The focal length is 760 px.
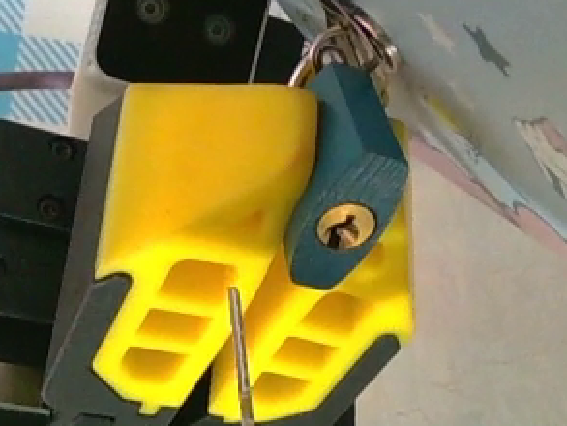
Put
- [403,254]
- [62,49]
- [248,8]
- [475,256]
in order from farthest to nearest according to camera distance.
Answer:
[62,49] → [475,256] → [248,8] → [403,254]

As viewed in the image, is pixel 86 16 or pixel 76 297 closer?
pixel 76 297

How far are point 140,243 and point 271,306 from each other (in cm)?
2.6

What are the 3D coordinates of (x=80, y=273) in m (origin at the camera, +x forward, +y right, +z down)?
(0.127, -0.034, 0.010)

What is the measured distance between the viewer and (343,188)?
0.104 m

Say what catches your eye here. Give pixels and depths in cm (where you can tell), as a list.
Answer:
- small blue padlock [347, 179]: 10.3 cm
- key [238, 372]

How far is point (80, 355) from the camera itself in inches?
5.03

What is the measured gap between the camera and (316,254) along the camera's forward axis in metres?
0.111

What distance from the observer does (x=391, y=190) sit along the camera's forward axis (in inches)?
4.17

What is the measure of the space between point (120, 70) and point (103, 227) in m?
0.082

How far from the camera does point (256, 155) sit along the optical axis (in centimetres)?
11.1

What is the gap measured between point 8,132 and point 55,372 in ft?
0.215

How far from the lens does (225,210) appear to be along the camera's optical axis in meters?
0.109

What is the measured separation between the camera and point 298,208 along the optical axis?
11.0 cm

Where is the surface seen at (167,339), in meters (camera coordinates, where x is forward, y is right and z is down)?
(0.127, -0.019, 0.021)

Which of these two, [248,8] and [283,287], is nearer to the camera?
[283,287]

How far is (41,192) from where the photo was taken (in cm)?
16.9
